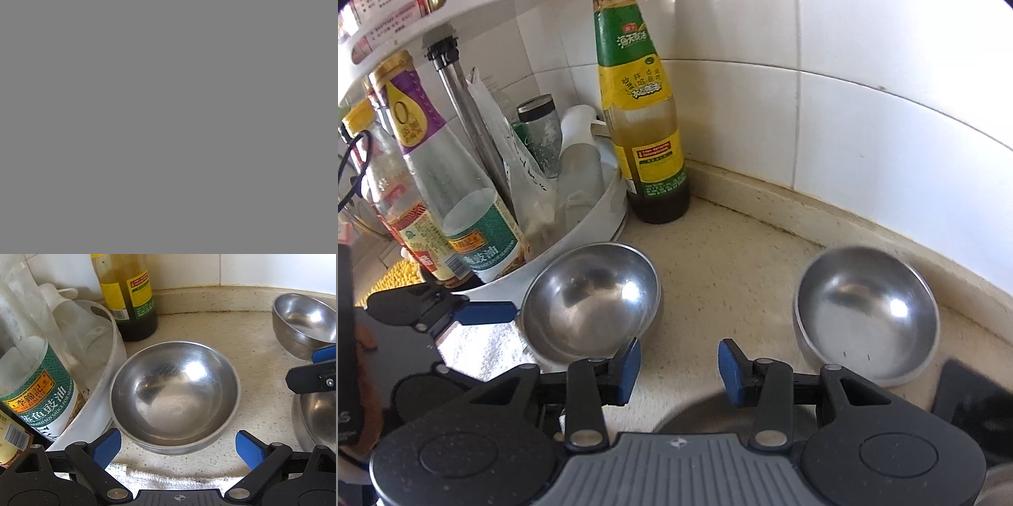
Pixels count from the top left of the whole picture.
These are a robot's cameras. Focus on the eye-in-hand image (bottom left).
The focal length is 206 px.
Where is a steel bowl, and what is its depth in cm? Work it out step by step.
Location: (174, 394)
Opposite edges: (110, 398), (240, 398)
Apparent size = 240 − 110 = 130 px
Physical size ≈ 10.7 cm
Depth = focal length × physical size / apparent size = 206 × 10.7 / 130 = 17.0 cm
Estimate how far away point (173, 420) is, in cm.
17.5
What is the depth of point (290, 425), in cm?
18.5
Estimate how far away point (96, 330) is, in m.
0.21
